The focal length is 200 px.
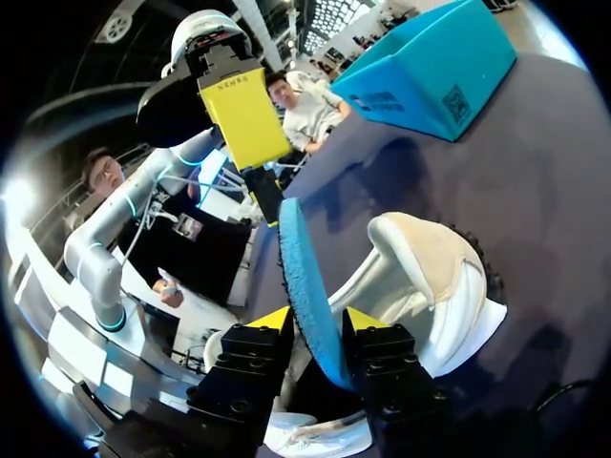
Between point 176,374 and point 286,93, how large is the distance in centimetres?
174.5

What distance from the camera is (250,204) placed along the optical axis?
14.790ft

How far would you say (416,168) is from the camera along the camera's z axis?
254 mm

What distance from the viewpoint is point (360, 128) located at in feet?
1.64

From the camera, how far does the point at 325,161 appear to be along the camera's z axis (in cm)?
59.9

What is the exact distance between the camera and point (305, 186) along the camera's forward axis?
0.64 metres

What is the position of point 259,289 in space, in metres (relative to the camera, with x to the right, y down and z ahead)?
(-0.168, 0.155, 0.534)

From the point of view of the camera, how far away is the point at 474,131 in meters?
0.18

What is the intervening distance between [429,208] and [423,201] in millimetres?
15

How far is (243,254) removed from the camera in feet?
2.72

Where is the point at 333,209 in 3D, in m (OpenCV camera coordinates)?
(0.029, -0.051, 0.400)

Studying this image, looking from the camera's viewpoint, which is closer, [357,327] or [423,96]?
[357,327]

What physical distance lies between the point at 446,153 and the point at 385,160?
0.13 m

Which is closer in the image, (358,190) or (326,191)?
(358,190)

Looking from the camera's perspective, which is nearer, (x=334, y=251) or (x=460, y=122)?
(x=460, y=122)

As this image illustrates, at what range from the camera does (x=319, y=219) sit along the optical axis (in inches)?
17.02

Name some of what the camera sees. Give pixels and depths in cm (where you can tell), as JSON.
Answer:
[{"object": "shoe", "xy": [430, 271], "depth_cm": 6.8}, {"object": "insole", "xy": [302, 271]}]

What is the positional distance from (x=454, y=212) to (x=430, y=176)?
0.235ft
